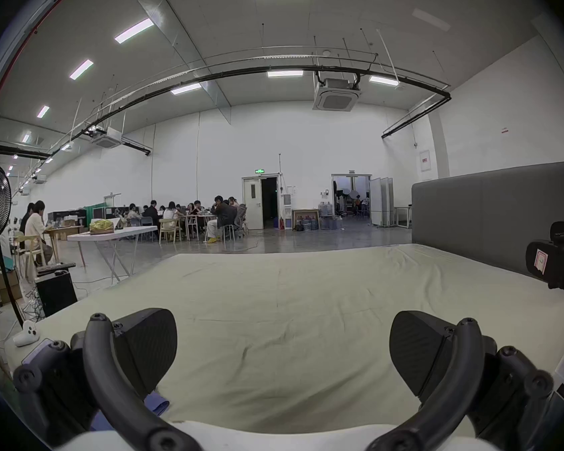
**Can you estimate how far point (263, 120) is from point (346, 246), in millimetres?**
6076 millimetres

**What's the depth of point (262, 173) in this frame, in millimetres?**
7287 millimetres

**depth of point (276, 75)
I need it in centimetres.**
493.9 centimetres

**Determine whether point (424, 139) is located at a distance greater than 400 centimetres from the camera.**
yep

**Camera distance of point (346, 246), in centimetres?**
406.2 centimetres

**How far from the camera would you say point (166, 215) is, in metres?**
4.687 metres

